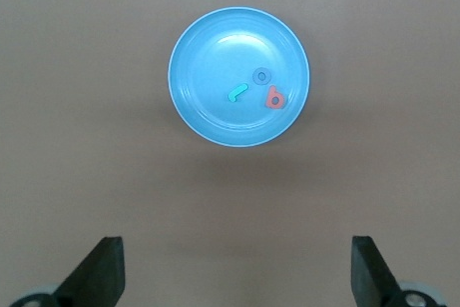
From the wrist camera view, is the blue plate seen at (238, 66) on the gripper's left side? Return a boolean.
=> True
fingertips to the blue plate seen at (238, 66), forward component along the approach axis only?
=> Around 40.0 centimetres to go.
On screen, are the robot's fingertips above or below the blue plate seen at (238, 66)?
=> In the picture, the robot's fingertips are below the blue plate seen at (238, 66).
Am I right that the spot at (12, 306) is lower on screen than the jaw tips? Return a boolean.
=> True.
